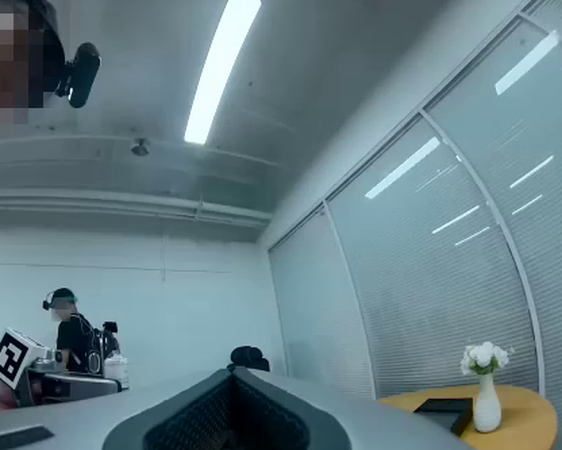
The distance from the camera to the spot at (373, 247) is 1563 millimeters.
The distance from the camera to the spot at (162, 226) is 2419 millimeters.
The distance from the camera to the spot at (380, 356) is 1285 millimeters.
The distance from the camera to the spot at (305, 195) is 2289 millimeters.
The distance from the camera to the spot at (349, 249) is 1748 millimeters.
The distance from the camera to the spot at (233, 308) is 2250 millimeters.
